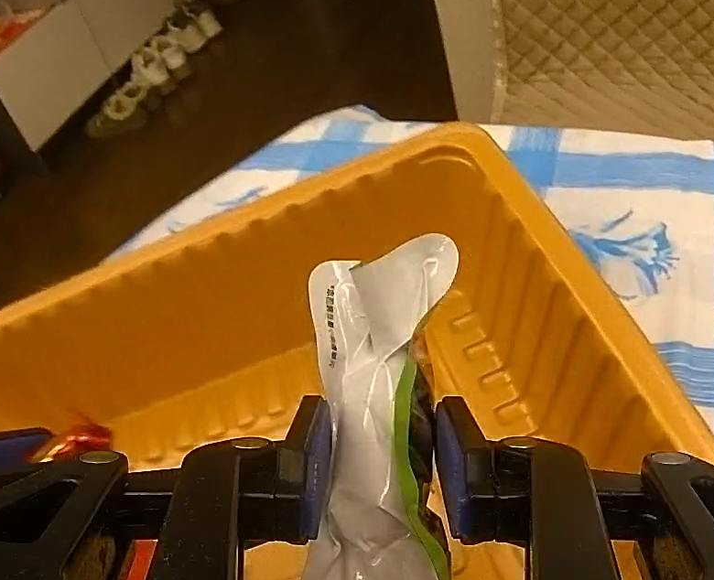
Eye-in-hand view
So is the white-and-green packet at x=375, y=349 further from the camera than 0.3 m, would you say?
no

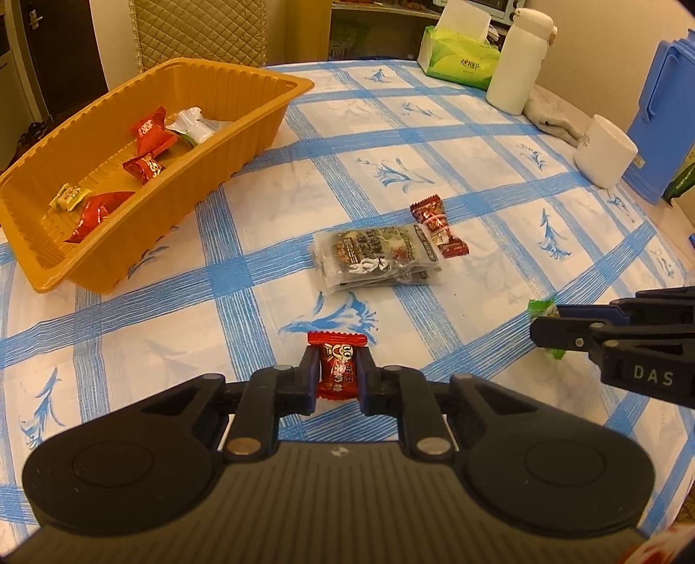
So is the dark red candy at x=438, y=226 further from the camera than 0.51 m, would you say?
no

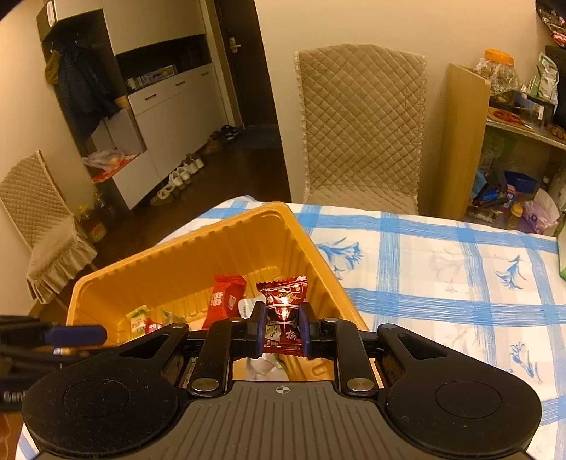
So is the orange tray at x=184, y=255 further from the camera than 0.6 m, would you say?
no

